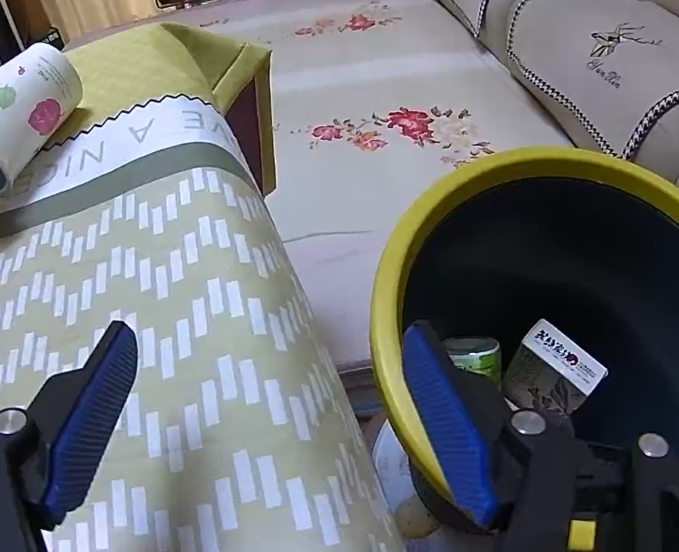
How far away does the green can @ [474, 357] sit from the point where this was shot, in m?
0.330
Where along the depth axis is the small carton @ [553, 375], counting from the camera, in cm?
33.3
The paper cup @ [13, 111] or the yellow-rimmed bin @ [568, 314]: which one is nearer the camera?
paper cup
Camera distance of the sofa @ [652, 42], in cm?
74.1
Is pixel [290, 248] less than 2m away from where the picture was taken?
yep
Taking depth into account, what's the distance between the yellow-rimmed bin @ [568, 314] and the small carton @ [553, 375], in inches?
1.9
